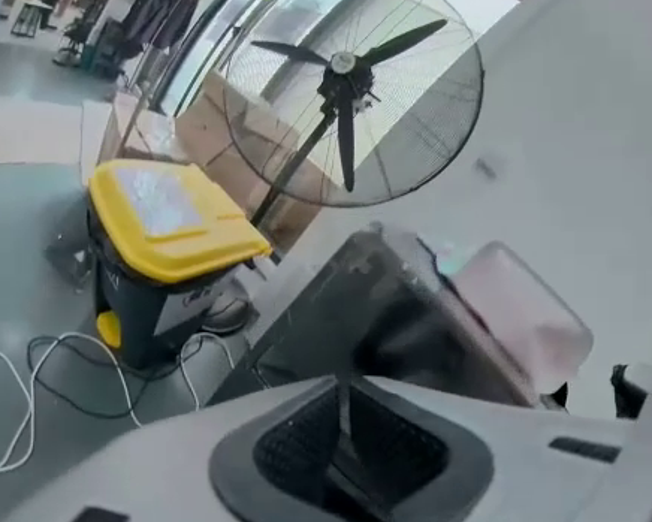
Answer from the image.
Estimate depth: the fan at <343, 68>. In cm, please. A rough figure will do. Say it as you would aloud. forty-nine centimetres
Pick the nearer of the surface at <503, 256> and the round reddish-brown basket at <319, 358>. not visible
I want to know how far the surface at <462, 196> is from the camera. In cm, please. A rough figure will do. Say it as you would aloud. seventy-four centimetres
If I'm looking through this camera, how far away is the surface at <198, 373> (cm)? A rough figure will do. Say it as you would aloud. seventy-four centimetres
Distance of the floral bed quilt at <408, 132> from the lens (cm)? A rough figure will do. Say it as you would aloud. no floral bed quilt in this image
